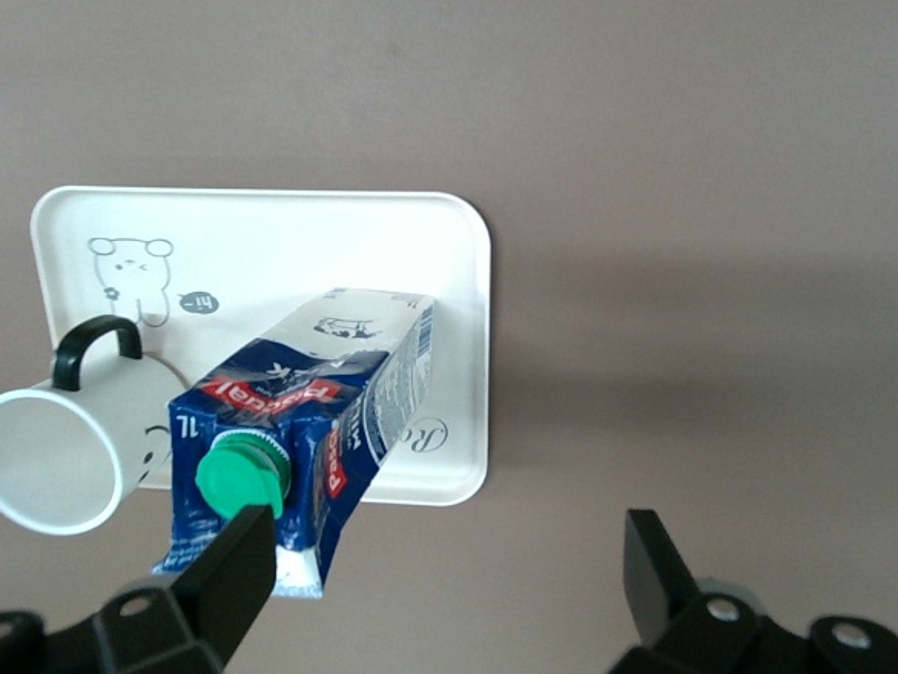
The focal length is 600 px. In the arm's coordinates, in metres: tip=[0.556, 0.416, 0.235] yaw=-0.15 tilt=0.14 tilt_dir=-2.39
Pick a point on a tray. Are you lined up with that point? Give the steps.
Tray: at (217, 263)
Spot straight below the gripper: (506, 316)
Gap right in the image ≈ -0.196 m
Gap up in the image ≈ 0.036 m
Image right, in the arm's axes = (cos(yaw), sin(yaw)) = (cos(-0.15), sin(-0.15)) = (0.989, -0.149)
Image up, in the arm's axes = (-sin(yaw), cos(yaw)) = (0.149, 0.989)
Move = gap right · image right + gap up · image up = -0.196 · (0.989, -0.149) + 0.036 · (0.149, 0.989) = (-0.188, 0.065) m
Target = tip + move = (0.556, 0.416) + (-0.188, 0.065) = (0.368, 0.481) m
Length of the move = √((-0.188)² + 0.065²) = 0.199 m
Lined up (within 0.02 m)? 0.199 ≥ 0.02, so no
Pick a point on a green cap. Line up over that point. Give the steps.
Green cap: at (243, 470)
Spot straight below the gripper: (506, 316)
Gap right in the image ≈ -0.081 m
Gap up in the image ≈ -0.006 m
Image right, in the arm's axes = (cos(yaw), sin(yaw)) = (cos(-0.15), sin(-0.15)) = (0.989, -0.149)
Image up, in the arm's axes = (-sin(yaw), cos(yaw)) = (0.149, 0.989)
Move = gap right · image right + gap up · image up = -0.081 · (0.989, -0.149) + (-0.006) · (0.149, 0.989) = (-0.081, 0.006) m
Target = tip + move = (0.556, 0.416) + (-0.081, 0.006) = (0.475, 0.422) m
Length of the move = √((-0.081)² + 0.006²) = 0.081 m
Lined up already (within 0.02 m)? 0.081 ≥ 0.02, so no
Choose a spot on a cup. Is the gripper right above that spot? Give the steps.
Cup: at (80, 447)
Spot straight below the gripper: (506, 316)
Gap right in the image ≈ -0.298 m
Gap up in the image ≈ -0.091 m
Image right, in the arm's axes = (cos(yaw), sin(yaw)) = (cos(-0.15), sin(-0.15)) = (0.989, -0.149)
Image up, in the arm's axes = (-sin(yaw), cos(yaw)) = (0.149, 0.989)
Move = gap right · image right + gap up · image up = -0.298 · (0.989, -0.149) + (-0.091) · (0.149, 0.989) = (-0.308, -0.046) m
Target = tip + move = (0.556, 0.416) + (-0.308, -0.046) = (0.248, 0.370) m
Length of the move = √((-0.308)² + (-0.046)²) = 0.311 m
Lined up (within 0.02 m)? 0.311 ≥ 0.02, so no
